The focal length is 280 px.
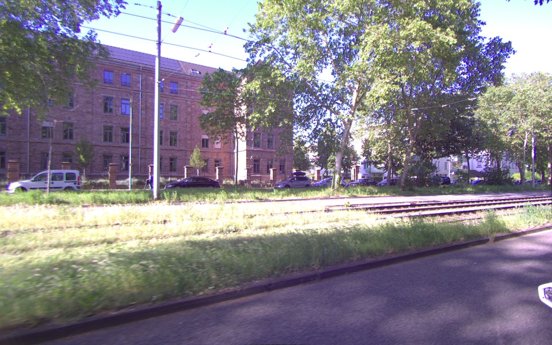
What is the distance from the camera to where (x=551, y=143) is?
1933 inches

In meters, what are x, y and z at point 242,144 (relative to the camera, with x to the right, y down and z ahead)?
(-5.44, -4.48, 43.19)

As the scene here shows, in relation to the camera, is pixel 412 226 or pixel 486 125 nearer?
pixel 412 226

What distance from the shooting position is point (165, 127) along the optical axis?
4194 cm

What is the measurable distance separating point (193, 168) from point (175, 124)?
268 inches

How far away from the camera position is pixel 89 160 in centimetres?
3222

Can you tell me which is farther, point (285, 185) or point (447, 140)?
point (447, 140)

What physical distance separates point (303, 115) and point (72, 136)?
30.3m

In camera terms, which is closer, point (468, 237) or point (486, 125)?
point (468, 237)

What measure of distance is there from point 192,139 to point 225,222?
38.7 m

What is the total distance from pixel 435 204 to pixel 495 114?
155 feet

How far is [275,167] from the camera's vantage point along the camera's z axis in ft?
128

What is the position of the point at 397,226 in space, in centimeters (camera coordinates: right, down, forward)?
(276, 116, 656)

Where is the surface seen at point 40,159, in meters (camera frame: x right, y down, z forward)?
(-29.23, -1.77, 34.81)

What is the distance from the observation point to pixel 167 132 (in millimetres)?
42061

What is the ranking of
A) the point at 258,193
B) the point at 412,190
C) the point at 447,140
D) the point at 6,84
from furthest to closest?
the point at 447,140, the point at 412,190, the point at 6,84, the point at 258,193

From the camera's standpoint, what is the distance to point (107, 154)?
1512 inches

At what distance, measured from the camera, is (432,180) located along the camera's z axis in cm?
3596

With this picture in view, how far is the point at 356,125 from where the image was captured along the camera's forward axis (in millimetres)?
36205

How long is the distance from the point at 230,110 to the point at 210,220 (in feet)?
65.2

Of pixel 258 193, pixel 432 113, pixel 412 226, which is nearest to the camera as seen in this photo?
pixel 412 226

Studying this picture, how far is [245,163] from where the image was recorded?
42392 millimetres

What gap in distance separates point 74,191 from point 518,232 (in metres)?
21.8
